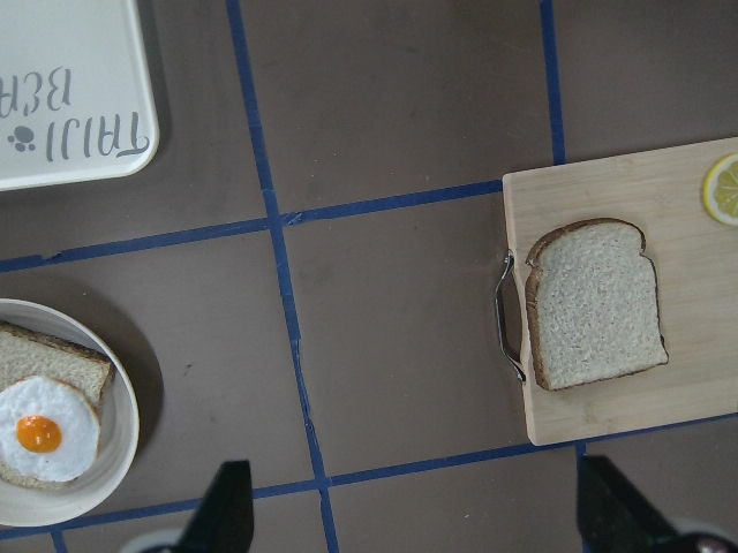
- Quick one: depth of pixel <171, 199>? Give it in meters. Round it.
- Approximately 0.43 m.
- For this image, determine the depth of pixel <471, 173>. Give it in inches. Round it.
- Approximately 17 in.
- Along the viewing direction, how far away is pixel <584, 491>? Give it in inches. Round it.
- Approximately 6 in.
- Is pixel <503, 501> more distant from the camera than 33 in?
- No.
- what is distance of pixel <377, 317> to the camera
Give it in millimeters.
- Approximately 455 mm.
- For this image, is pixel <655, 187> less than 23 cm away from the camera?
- No.
